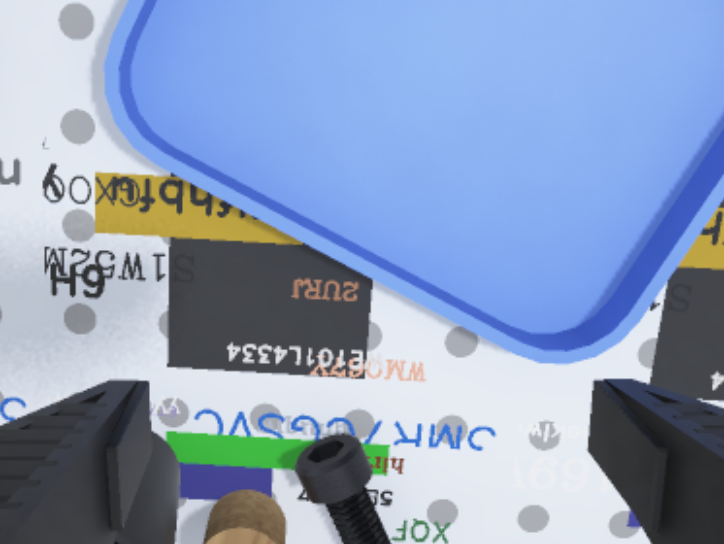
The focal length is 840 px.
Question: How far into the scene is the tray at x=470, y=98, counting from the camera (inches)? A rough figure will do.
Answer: 13 inches

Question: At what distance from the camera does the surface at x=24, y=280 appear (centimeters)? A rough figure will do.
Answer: 35 centimeters

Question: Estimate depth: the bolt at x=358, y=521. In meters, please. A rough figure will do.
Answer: 0.36 meters

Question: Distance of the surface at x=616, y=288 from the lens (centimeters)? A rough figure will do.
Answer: 37 centimeters

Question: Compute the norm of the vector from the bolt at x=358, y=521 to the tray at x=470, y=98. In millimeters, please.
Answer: 184 millimeters

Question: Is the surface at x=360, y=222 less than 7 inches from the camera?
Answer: No

